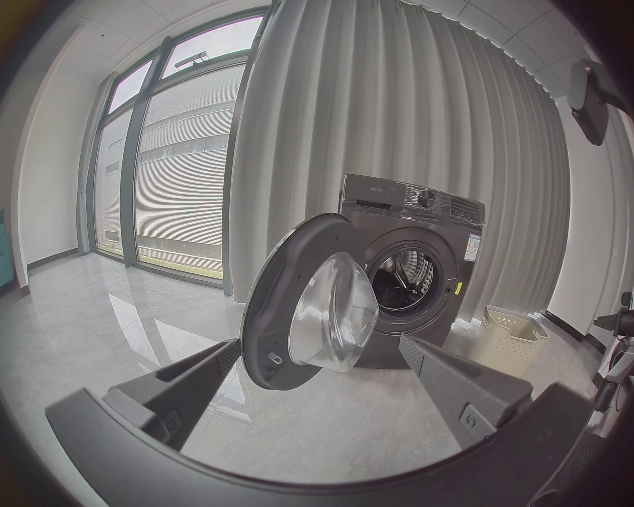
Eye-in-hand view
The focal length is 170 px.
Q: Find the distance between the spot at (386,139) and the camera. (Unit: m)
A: 0.86 m
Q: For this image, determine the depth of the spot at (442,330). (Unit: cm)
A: 63 cm
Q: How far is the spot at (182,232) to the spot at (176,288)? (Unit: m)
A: 0.53 m
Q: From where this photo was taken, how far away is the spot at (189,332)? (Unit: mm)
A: 788 mm
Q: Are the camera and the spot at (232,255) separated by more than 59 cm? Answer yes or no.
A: yes
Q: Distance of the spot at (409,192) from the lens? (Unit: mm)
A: 526 mm
